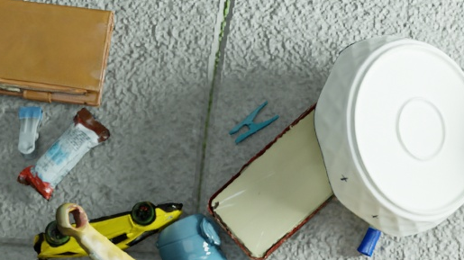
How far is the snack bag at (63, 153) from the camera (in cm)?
86.7
